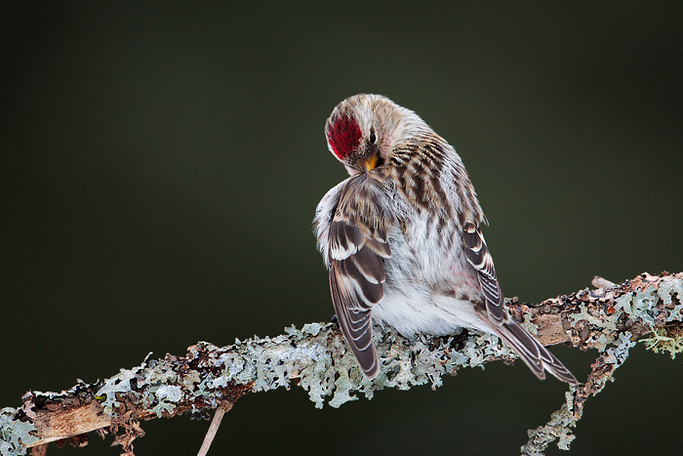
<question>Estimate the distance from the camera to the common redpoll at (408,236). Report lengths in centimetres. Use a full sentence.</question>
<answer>Seen from the camera, the common redpoll at (408,236) lies at a depth of 31.8 cm.</answer>
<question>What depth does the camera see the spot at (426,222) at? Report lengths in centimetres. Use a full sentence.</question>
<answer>The z-distance from the camera to the spot at (426,222) is 32.2 cm.</answer>
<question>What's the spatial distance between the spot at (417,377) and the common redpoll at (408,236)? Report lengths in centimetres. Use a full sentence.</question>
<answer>Taking depth into account, the spot at (417,377) and the common redpoll at (408,236) are 4.7 cm apart.</answer>
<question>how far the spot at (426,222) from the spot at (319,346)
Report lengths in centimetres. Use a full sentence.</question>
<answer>The vector from the spot at (426,222) to the spot at (319,346) has a length of 5.6 cm.</answer>
